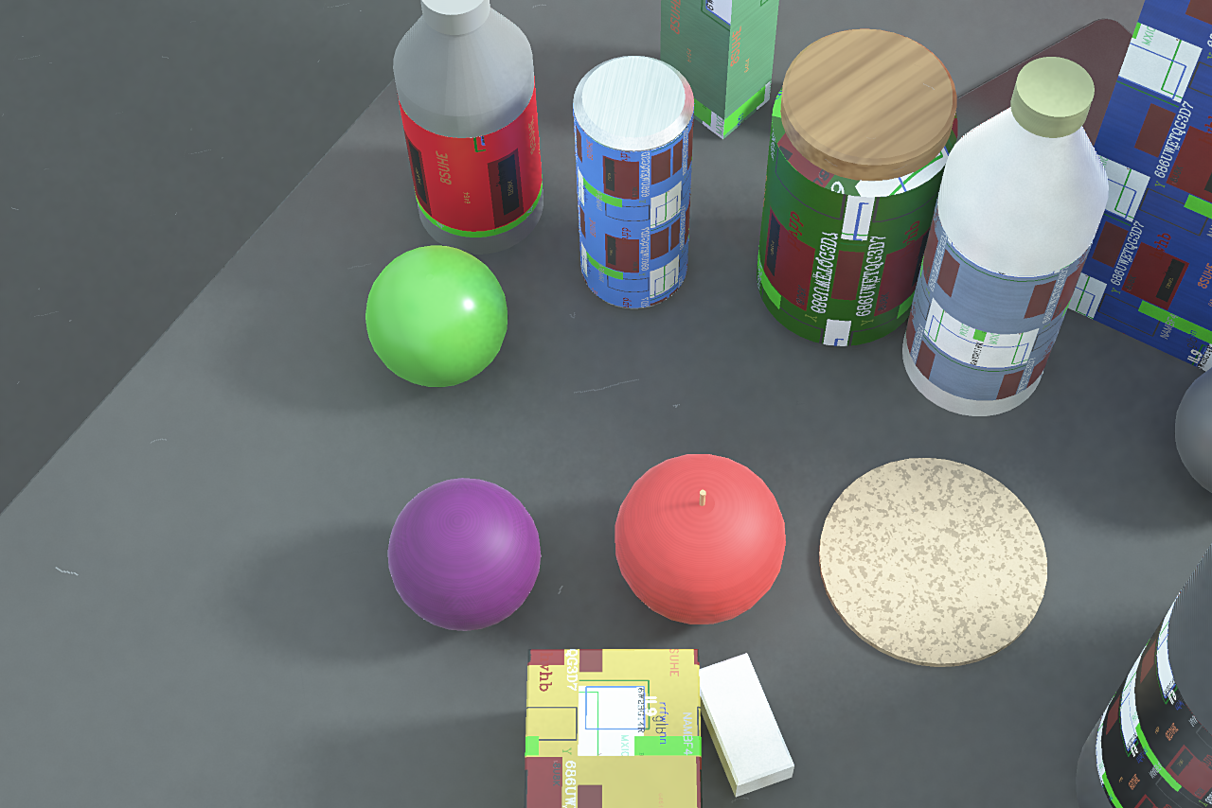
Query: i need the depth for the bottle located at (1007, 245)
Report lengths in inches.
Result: 29.3 inches
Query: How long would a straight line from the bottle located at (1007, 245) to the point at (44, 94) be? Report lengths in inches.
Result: 49.6 inches
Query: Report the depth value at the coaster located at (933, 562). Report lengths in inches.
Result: 32.4 inches
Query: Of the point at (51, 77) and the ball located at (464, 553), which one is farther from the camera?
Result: the point at (51, 77)
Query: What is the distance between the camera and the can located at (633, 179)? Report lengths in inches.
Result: 31.5 inches
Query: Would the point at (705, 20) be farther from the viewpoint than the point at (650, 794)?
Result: yep
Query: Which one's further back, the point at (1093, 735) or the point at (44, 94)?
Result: the point at (44, 94)
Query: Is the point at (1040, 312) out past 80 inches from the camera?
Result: nope
